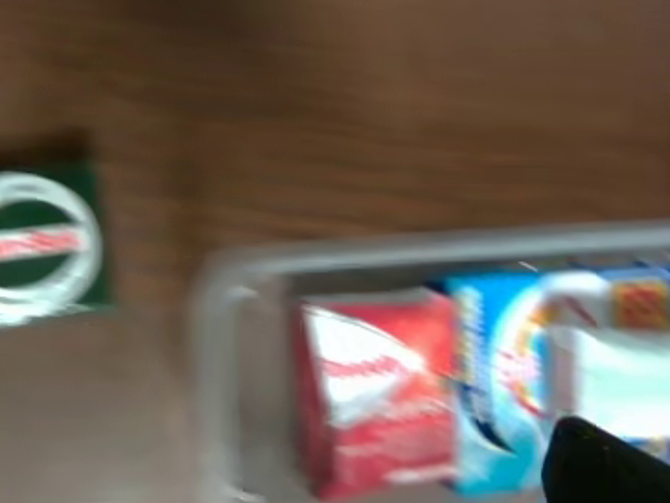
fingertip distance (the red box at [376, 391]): 16.0 centimetres
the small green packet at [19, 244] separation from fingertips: 17.2 centimetres
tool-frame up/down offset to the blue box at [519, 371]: Down: 10.4 centimetres
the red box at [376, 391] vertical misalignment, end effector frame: Down: 9.0 centimetres
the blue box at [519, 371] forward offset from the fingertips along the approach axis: 15.2 centimetres
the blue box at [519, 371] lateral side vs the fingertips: Right
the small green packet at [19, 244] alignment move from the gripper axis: Left: 9.1 centimetres / down: 3.4 centimetres
